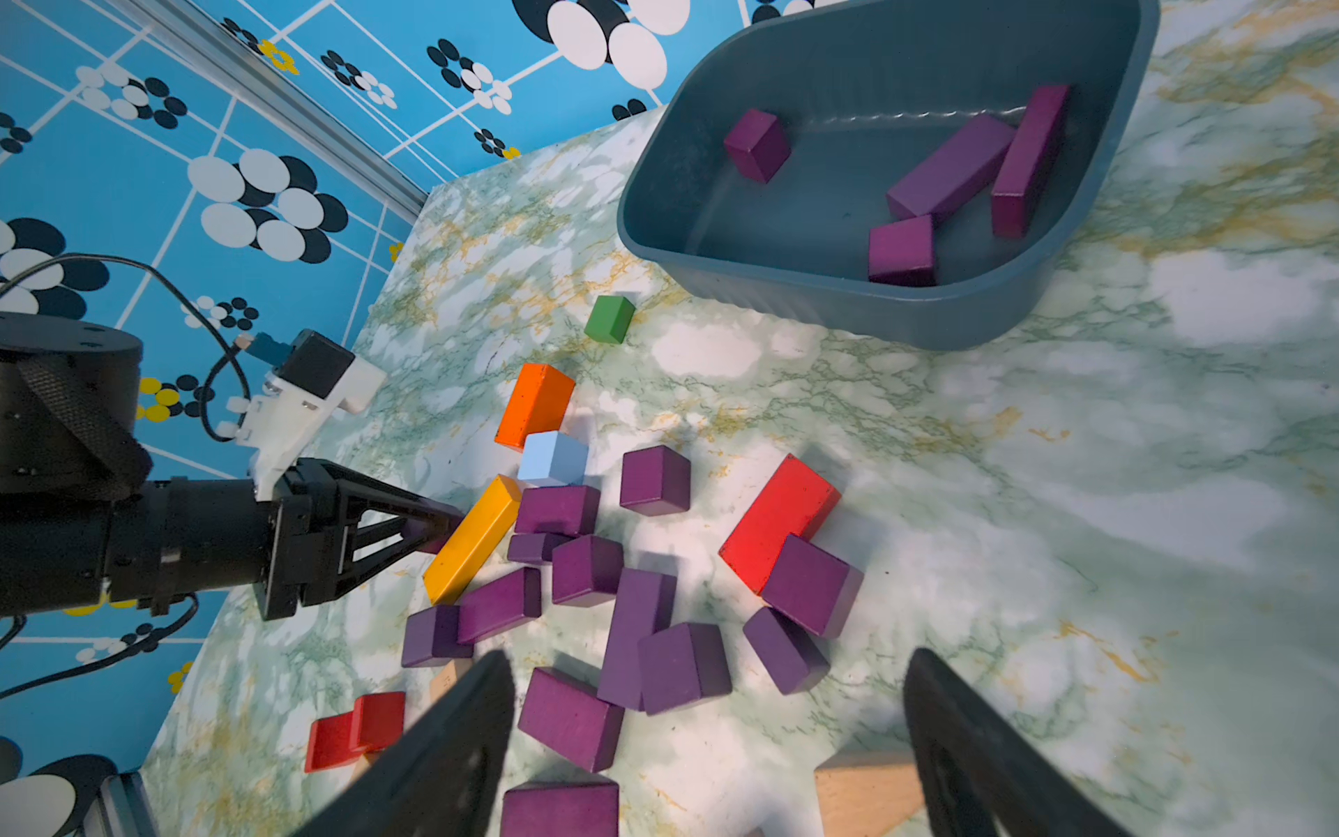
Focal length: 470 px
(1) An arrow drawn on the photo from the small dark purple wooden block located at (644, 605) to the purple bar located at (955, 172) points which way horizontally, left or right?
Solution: right
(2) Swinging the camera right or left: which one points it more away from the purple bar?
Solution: left
